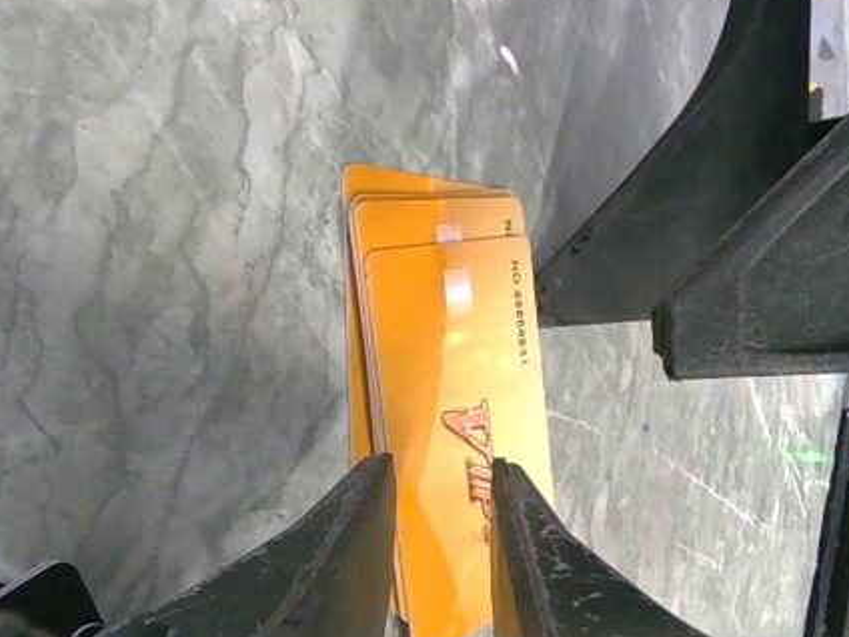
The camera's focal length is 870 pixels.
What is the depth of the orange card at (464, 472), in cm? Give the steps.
True size ~ 8.5 cm
Edges: (443, 245), (480, 628)
Apparent size = sqrt((480 - 443)**2 + (628 - 245)**2) = 385 px
Depth = focal length * true size / apparent size = 870 * 8.5 / 385 = 19.2 cm
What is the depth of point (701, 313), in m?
0.14
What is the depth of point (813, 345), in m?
0.14
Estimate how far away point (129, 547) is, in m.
0.13
